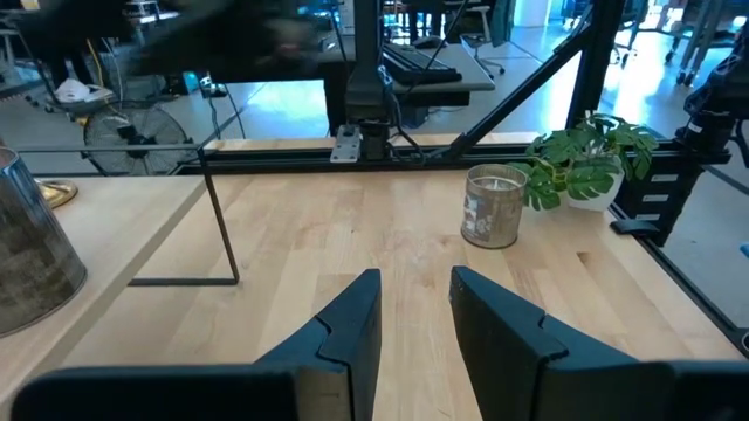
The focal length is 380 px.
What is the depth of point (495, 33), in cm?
464.9
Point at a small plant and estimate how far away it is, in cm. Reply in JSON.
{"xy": [582, 154], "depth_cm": 53.8}
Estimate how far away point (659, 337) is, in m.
0.374
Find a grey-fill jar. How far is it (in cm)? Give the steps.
Pixel: (492, 207)
Edge pixels: (488, 248), (498, 164)
Apparent span = √((498 - 488)² + (248 - 164)²) = 85 px
Actual span ≈ 11.3 cm
Distance = focal length · actual span / apparent span = 380 · 11.3 / 85 = 50.5 cm
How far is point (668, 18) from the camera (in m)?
4.375
